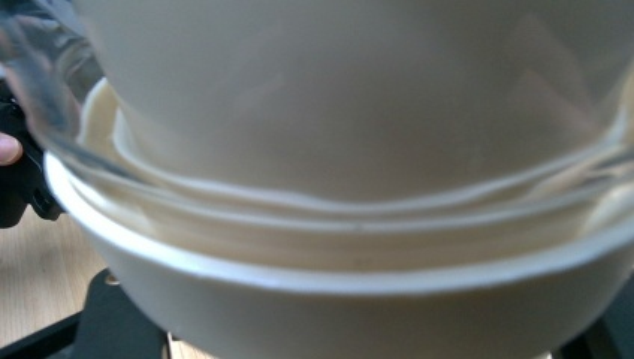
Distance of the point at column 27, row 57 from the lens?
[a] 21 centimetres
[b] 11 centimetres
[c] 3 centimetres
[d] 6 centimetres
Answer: a
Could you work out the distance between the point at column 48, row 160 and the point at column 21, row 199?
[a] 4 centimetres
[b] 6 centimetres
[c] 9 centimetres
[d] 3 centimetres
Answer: a
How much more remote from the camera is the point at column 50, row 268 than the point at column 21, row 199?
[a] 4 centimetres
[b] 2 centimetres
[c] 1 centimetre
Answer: a
